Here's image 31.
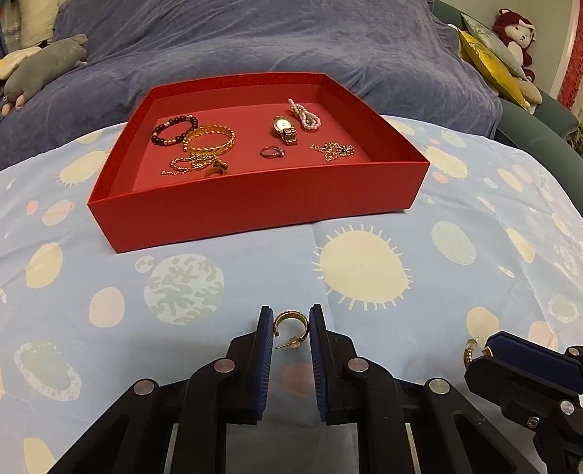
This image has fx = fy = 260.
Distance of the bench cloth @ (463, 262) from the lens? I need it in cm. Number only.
18.6
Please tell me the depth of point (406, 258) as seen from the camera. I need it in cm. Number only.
18.3
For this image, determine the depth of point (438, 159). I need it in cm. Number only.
29.5
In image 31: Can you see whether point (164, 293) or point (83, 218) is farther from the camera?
point (83, 218)
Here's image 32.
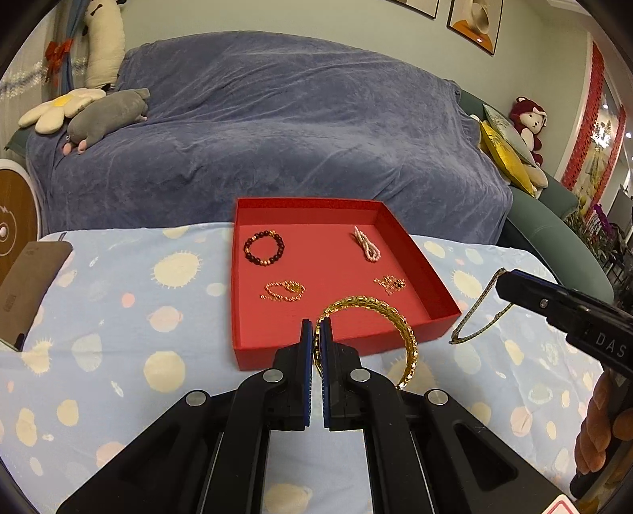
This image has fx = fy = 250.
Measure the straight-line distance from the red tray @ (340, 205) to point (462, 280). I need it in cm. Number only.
24.4
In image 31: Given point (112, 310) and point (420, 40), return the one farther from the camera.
point (420, 40)
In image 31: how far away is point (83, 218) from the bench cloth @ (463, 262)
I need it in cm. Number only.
32.7
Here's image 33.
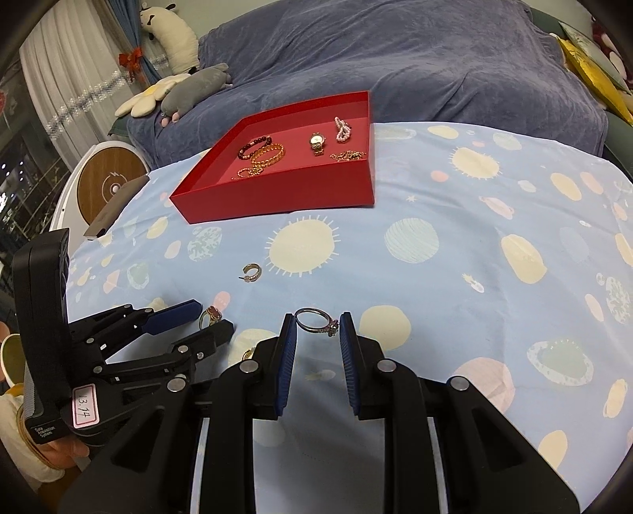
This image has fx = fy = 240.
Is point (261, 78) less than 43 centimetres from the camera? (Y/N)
N
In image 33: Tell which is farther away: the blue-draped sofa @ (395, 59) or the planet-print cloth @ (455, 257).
blue-draped sofa
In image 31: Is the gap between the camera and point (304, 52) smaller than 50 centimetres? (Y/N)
N
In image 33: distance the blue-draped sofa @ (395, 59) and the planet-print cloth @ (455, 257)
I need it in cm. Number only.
89.9
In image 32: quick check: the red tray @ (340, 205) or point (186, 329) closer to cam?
point (186, 329)
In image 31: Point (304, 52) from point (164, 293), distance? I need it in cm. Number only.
78.7
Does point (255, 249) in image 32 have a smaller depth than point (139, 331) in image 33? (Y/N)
N
